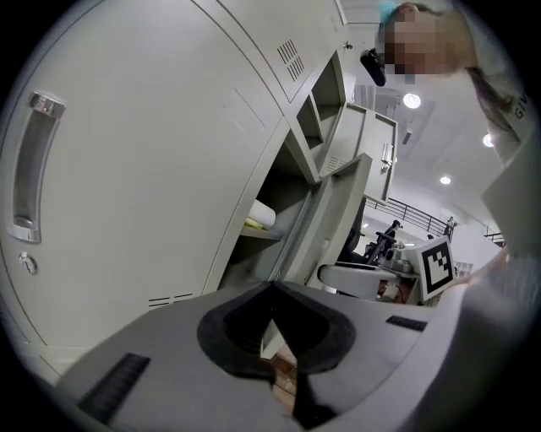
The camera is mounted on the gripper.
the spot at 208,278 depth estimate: 18.2cm
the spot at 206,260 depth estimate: 16.9cm
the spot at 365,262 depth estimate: 99.2cm
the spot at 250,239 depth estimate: 53.7cm
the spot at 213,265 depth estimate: 18.2cm
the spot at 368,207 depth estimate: 520.4cm
